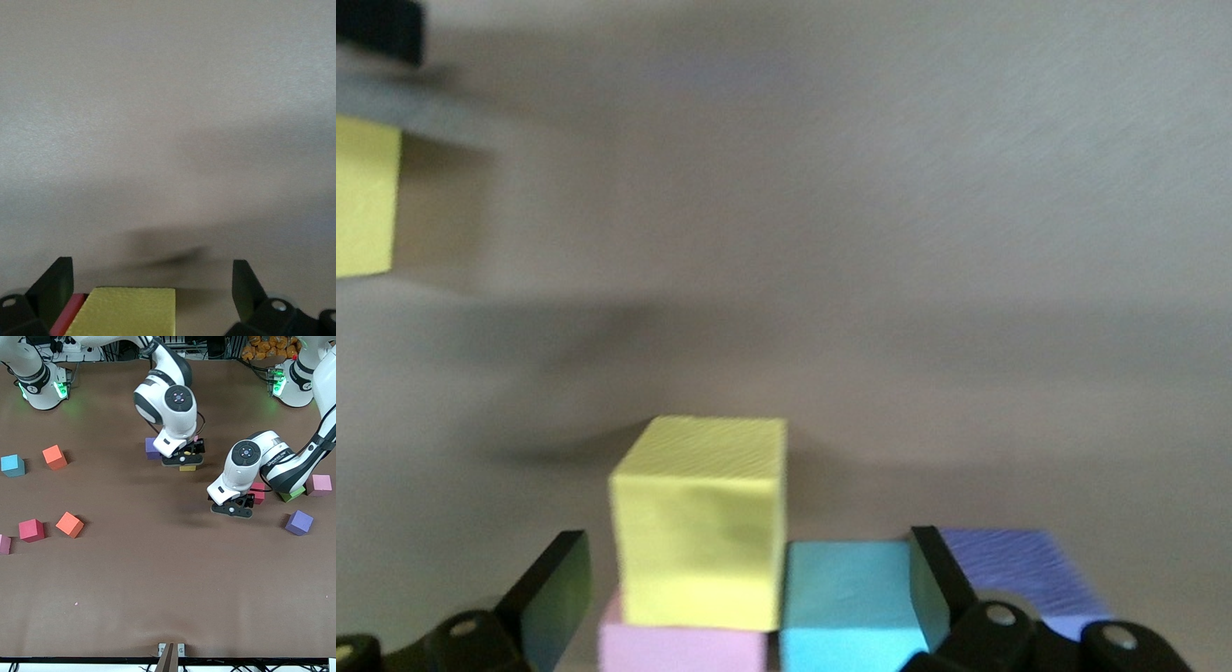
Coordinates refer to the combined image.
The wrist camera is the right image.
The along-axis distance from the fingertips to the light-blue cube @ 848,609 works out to 47 mm.
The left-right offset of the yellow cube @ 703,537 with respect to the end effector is 20 mm left.
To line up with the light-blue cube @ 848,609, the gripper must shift right.
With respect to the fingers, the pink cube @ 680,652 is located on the left.
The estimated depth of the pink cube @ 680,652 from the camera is 213 mm.
